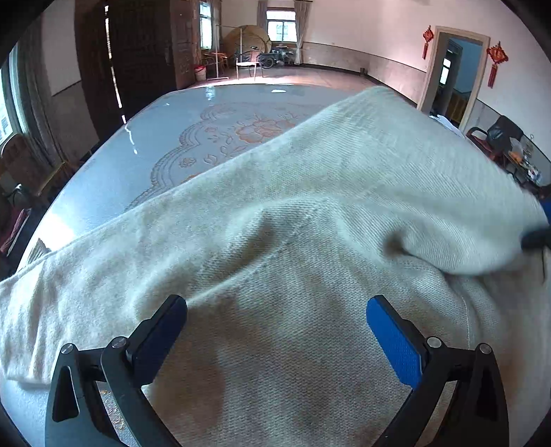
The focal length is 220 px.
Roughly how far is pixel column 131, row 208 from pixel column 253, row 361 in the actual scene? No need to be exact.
~186 millimeters.
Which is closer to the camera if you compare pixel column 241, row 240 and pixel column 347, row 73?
Pixel column 241, row 240.
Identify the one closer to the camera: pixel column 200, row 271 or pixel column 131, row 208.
Pixel column 200, row 271.
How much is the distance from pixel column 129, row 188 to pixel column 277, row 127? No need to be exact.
~219 millimeters.
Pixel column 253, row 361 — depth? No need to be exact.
~93 millimeters.
